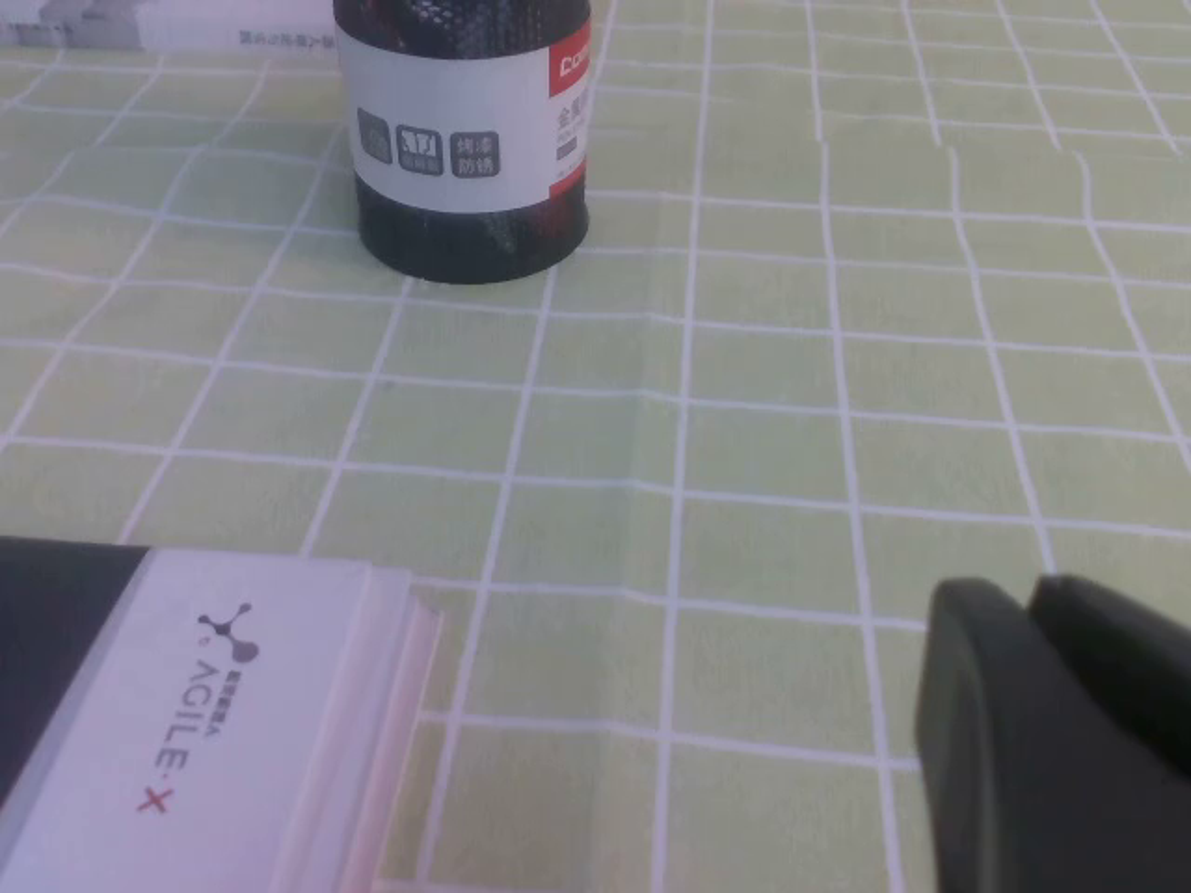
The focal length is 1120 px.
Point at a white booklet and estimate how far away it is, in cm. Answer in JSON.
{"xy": [207, 707], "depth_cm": 23.8}
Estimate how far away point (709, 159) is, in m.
0.444
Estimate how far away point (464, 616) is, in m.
0.274
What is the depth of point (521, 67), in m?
0.332
